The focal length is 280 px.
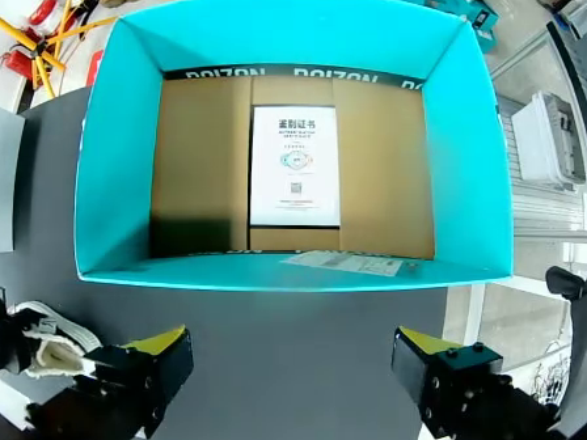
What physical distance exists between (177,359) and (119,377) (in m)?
0.035

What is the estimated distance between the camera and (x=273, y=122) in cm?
35.5

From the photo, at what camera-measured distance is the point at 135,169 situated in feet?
0.979

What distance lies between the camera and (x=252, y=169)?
35.1 cm

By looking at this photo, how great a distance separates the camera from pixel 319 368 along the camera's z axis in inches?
13.38

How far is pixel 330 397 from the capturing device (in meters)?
0.338

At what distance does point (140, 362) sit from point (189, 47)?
351 millimetres

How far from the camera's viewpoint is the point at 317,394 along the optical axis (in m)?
0.338

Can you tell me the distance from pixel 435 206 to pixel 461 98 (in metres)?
0.149

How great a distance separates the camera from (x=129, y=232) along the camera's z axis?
28.4 centimetres

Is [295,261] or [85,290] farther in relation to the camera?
[85,290]

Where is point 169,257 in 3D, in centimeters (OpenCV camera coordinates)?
(-15.8, 4.6, 32.5)

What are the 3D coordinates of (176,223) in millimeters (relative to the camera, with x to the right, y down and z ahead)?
(-155, 3, 343)

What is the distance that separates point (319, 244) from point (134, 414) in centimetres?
30.3

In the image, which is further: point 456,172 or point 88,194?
point 456,172

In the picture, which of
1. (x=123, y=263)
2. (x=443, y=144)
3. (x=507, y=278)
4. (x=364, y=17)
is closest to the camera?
(x=507, y=278)

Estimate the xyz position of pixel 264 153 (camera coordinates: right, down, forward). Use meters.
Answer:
(-0.038, -0.087, 0.353)

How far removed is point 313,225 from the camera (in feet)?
1.140

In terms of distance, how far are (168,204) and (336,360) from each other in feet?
1.020

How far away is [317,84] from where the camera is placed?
35.7 centimetres

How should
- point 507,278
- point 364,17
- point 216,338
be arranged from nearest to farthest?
point 507,278, point 364,17, point 216,338

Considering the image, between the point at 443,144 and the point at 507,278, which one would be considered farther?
the point at 443,144

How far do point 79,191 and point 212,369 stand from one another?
29.0 centimetres
